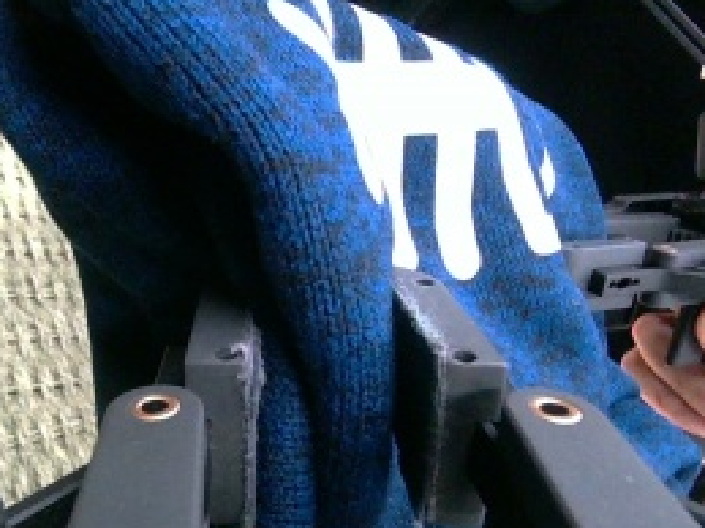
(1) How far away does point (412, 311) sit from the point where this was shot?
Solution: 8.5 cm
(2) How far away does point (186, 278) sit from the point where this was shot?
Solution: 9.4 cm
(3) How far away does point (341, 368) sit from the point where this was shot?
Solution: 8.0 cm
